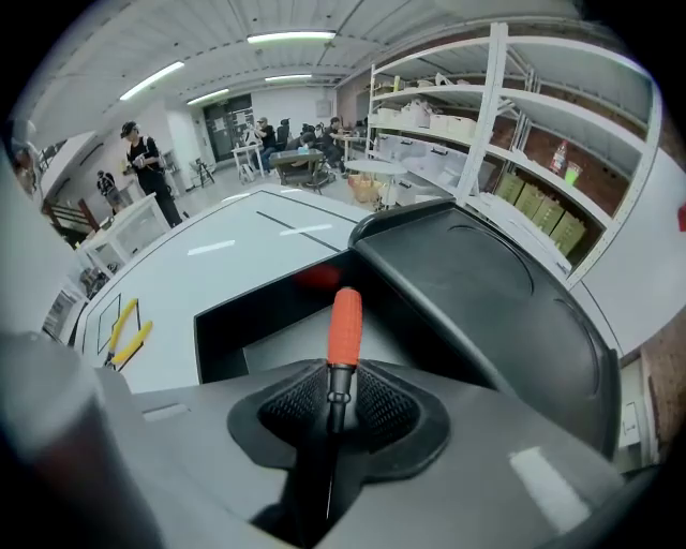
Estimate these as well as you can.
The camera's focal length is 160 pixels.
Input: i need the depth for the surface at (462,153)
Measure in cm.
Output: 88.8 cm
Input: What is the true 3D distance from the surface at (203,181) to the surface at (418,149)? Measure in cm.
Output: 510.6 cm
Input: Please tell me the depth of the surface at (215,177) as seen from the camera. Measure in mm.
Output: 3570 mm
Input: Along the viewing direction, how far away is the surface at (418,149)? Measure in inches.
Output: 50.1 in
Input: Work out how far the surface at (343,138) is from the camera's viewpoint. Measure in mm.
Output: 3048 mm
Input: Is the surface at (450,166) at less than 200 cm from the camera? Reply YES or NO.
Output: YES
